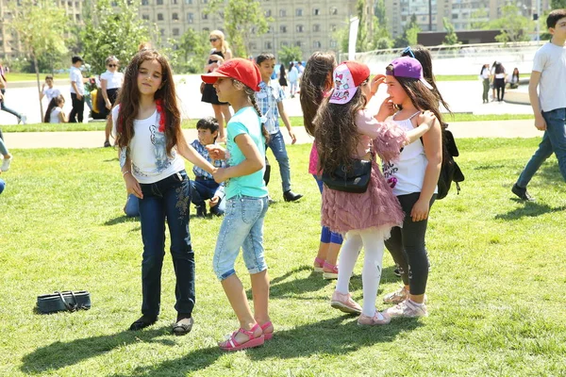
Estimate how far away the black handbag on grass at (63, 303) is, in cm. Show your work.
Endpoints: (36, 304), (90, 299)
Physical size ≈ 39.2 cm
Size in pixels = √((90 - 36)² + (304 - 299)²) = 54 px
Focal length ≈ 760 px
Depth = focal length × physical size / size in pixels = 760 × 39.2 / 54 = 551.7 cm
